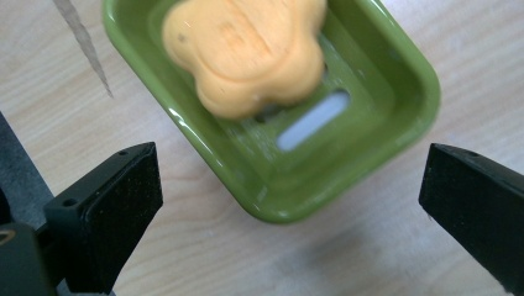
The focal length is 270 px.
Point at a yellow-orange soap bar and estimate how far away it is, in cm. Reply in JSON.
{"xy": [242, 42], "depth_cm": 9.6}
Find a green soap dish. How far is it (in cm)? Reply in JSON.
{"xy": [288, 157], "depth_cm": 13.6}
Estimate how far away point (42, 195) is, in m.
0.991
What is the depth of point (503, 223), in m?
0.063
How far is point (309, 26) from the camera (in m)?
0.096
